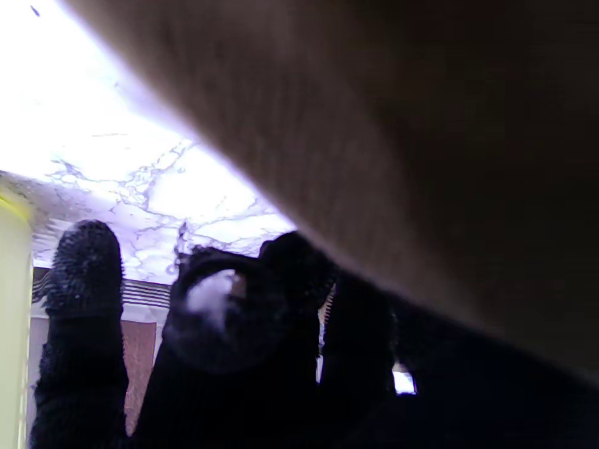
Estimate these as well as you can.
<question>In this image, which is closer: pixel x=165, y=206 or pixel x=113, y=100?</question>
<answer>pixel x=113, y=100</answer>
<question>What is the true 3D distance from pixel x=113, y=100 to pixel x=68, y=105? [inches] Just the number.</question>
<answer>0.8</answer>
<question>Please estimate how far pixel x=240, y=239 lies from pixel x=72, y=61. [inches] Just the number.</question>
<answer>8.9</answer>
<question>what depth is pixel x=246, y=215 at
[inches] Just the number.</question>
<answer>10.5</answer>
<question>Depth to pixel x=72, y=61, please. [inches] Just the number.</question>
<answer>4.4</answer>
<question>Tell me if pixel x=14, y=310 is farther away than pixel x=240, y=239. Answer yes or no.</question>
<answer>No</answer>
